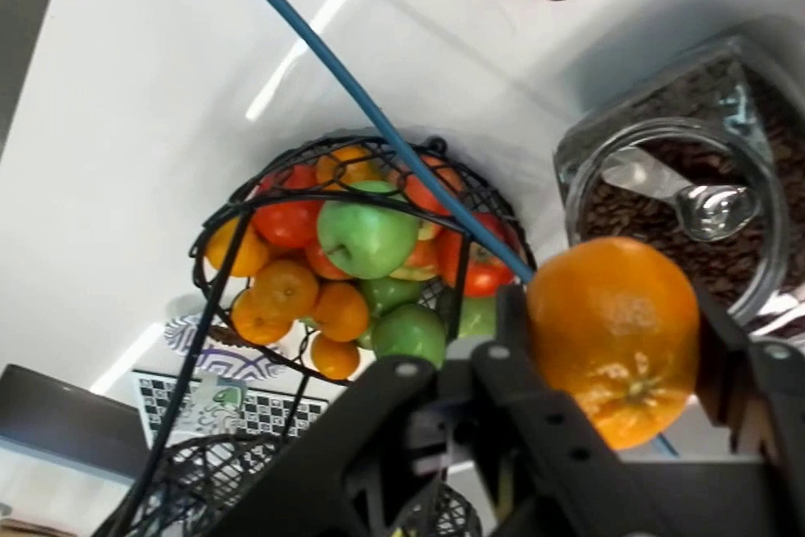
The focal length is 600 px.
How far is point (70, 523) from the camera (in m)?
2.044
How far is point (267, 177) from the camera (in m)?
0.480
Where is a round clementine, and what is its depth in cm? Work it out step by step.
Pixel: (614, 321)
Edges: (549, 260), (687, 400)
Span in pixels = sqrt((687 - 549)^2 + (400 - 260)^2) = 197 px
Real span: about 4.9 cm
Distance = focal length * real span / span in pixels = 600 * 4.9 / 197 = 14.9 cm
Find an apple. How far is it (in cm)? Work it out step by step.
Pixel: (366, 234)
Edges: (317, 230), (411, 252)
Span in pixels = sqrt((411 - 317)^2 + (252 - 230)^2) = 97 px
Real span: about 6.9 cm
Distance = focal length * real span / span in pixels = 600 * 6.9 / 97 = 42.7 cm
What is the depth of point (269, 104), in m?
0.490
